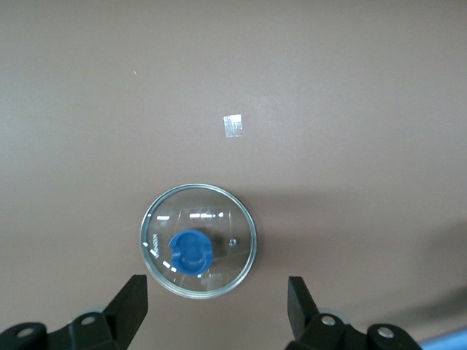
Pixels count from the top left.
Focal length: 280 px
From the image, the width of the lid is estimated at 17 cm.
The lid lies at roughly 37 cm from the camera.
